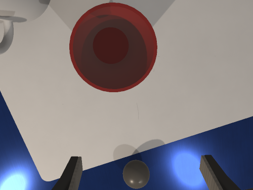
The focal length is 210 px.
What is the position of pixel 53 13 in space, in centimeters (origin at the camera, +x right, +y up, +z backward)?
(-9.3, 10.4, -27.3)

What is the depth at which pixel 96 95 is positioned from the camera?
0.305 meters

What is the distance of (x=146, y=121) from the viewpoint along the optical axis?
1.057 ft

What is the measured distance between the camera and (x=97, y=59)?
11.03 inches

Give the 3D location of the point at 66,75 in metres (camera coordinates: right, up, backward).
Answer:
(-0.083, 0.027, -0.294)

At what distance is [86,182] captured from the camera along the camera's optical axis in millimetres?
339

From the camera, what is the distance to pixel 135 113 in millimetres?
318

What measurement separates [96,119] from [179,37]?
16.4 centimetres

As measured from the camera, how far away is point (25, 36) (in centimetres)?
27.6

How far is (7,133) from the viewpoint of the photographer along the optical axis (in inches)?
12.07

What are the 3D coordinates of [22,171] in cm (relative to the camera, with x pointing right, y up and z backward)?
(-15.7, -11.4, -32.3)

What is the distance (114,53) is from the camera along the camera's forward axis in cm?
28.8

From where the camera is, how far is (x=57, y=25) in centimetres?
27.6
